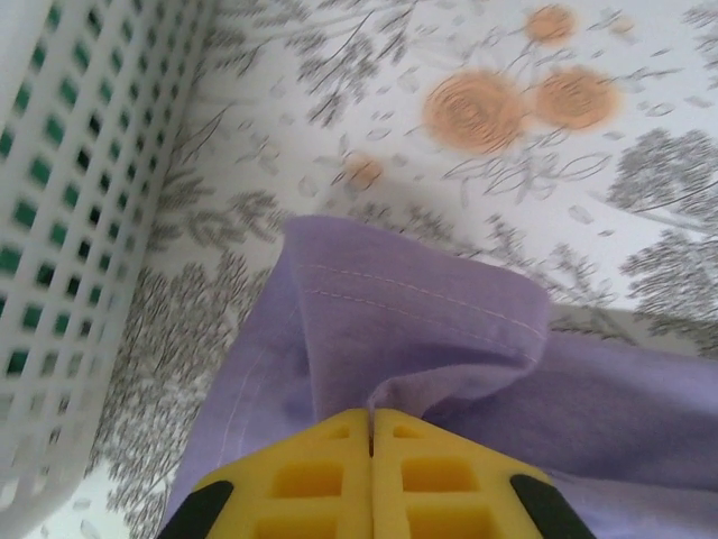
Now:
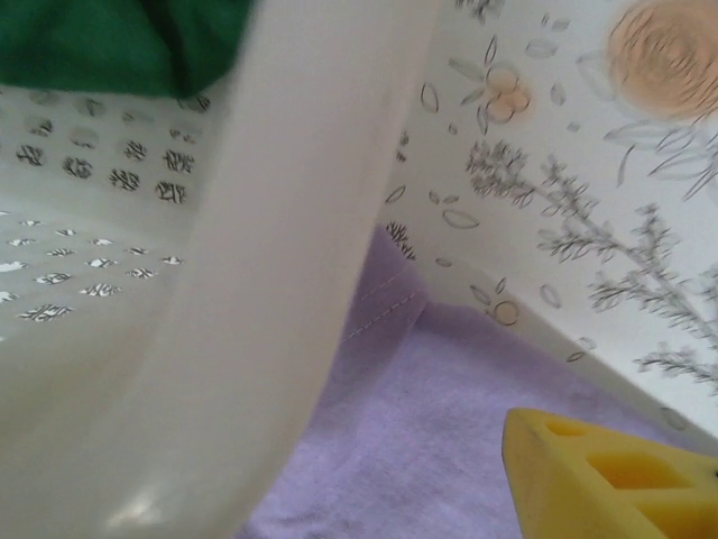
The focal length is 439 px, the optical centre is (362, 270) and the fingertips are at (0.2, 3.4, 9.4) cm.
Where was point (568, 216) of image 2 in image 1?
[435, 240]
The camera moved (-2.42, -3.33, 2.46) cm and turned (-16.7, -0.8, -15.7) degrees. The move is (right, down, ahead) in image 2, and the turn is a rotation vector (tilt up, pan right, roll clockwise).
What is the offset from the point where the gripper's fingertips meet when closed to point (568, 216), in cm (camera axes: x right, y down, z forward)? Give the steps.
Match in image 1: (435, 240)
Lens distortion: small
Corrected for the turn = (435, 240) rotated by (16.7, 0.8, 15.7) degrees = (470, 130)
Parallax in x = 470 - 568 = -98 px
Pixels from centre = 470 - 362 = 108 px
Depth = (focal length * move right - pixels from centre * move ahead) / parallax = (439 * (-2.42) - 108 * 2.46) / (-98) = (-1062.38 - 265.68) / (-98) = -1328.06 / (-98) = 13.6 cm
Right of the camera = (x - centre x) * depth / focal length = (568 - 362) * 13.6 / 439 = 6.4 cm
Down from the camera = (y - centre y) * depth / focal length = (216 - 270) * 13.6 / 439 = -1.7 cm
From the fingertips = (right, down, depth) - fingertips = (6.4, -1.7, 13.6) - (0.2, 3.4, 9.4) = (6.2, -5.1, 4.2) cm
Between the fingers? no
